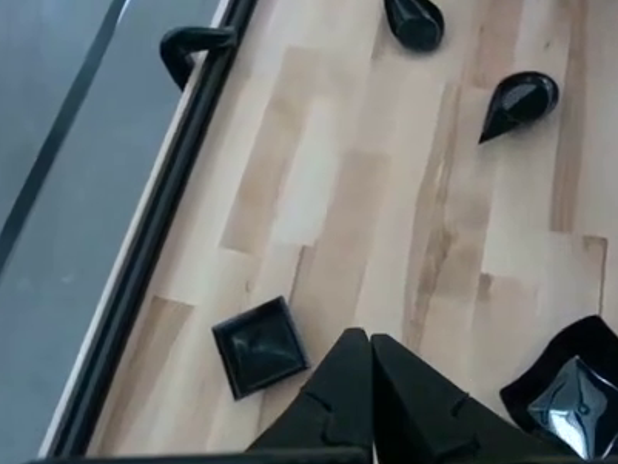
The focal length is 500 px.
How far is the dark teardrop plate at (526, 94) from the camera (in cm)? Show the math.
Physical size ≈ 6.2 cm
Opposite edges: (487, 112), (556, 86)
Size in pixels = √((556 - 487)² + (112 - 86)²) = 74 px
Distance from the camera = focal length × physical size / size in pixels = 500 × 6.2 / 74 = 41.9 cm
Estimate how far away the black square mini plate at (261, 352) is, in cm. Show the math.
Physical size ≈ 5.8 cm
Opposite edges: (223, 363), (294, 332)
Size in pixels = √((294 - 223)² + (363 - 332)²) = 77 px
Distance from the camera = focal length × physical size / size in pixels = 500 × 5.8 / 77 = 37.7 cm
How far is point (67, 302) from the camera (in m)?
1.45
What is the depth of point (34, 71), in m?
1.84
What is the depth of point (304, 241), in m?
0.42
